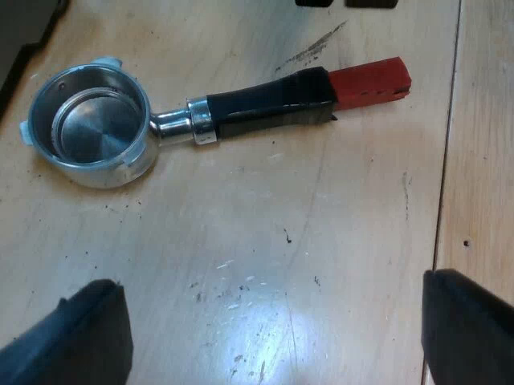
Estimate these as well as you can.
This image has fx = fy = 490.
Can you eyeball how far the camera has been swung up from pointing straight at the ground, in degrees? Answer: Approx. 24 degrees.
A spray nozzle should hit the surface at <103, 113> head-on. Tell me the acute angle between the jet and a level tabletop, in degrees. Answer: Approx. 76 degrees.
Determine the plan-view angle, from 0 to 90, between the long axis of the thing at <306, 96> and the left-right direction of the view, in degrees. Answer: Approx. 13 degrees.
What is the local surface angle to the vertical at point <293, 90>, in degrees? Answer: Approx. 85 degrees.
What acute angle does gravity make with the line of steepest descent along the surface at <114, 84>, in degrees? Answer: Approx. 15 degrees.
